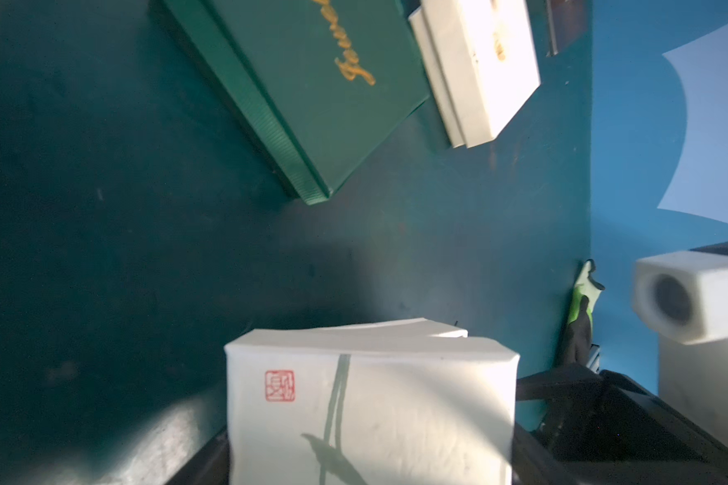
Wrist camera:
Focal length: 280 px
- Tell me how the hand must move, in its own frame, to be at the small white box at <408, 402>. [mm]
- right by 11 mm, up by 23 mm, back by 13 mm
